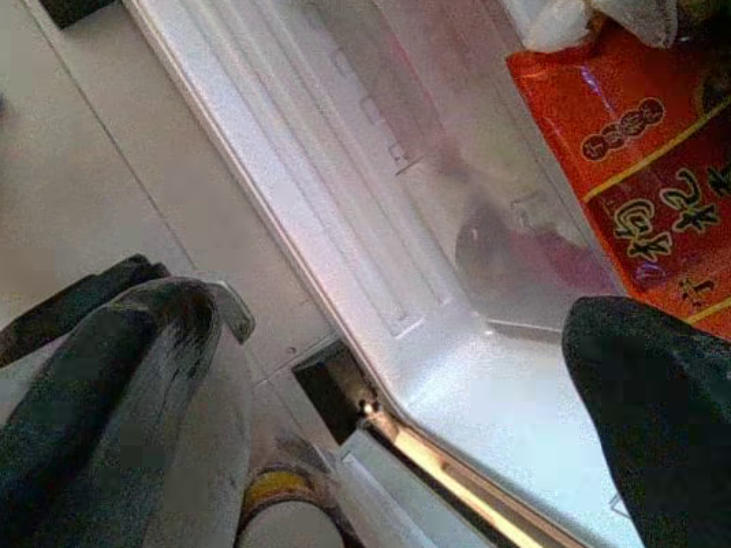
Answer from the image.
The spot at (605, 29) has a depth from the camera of 0.276 m.
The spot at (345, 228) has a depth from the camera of 0.573 m.
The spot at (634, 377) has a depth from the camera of 0.085 m.
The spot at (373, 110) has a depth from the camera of 0.536 m.
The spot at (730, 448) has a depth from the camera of 0.066 m.
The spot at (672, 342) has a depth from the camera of 0.076 m.
